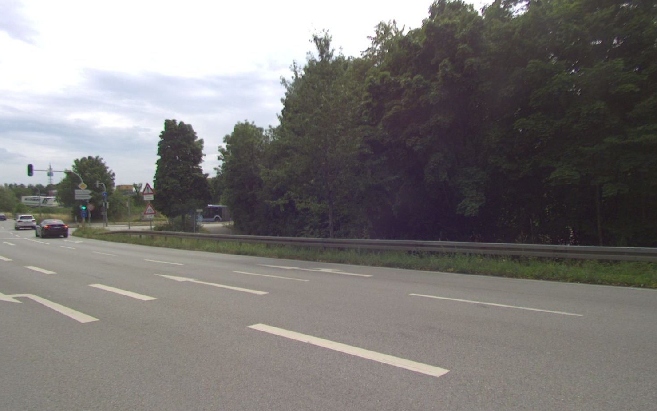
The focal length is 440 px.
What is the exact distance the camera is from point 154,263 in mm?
16103

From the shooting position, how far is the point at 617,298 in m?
8.05

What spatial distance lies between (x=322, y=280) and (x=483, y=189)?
9.37 meters

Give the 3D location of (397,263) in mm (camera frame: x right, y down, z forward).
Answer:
(2094, 1712, 13525)

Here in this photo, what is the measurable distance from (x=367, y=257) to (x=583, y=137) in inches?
354

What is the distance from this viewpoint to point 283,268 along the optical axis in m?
14.0

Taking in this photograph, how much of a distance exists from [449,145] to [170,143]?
32298 mm

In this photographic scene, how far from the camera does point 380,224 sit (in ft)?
85.6

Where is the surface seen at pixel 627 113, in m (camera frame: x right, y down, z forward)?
(10.53, -3.14, 15.80)

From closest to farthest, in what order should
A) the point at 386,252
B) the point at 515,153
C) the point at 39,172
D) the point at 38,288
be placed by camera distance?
the point at 38,288, the point at 386,252, the point at 515,153, the point at 39,172

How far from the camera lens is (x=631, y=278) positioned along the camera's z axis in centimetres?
963

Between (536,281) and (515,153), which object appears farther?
(515,153)

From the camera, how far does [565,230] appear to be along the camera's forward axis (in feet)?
61.7

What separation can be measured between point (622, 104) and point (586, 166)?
11.4ft

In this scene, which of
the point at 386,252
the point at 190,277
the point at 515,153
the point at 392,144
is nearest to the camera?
the point at 190,277

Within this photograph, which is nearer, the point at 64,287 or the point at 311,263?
the point at 64,287

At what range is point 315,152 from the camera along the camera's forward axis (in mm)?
19188

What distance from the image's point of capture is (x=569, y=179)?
1547cm

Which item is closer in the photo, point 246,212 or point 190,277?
point 190,277

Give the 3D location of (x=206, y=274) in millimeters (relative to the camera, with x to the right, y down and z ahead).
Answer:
(-3409, 1874, 12257)

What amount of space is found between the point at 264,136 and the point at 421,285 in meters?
34.0

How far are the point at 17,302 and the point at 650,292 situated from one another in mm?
11937

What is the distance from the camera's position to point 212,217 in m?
75.9
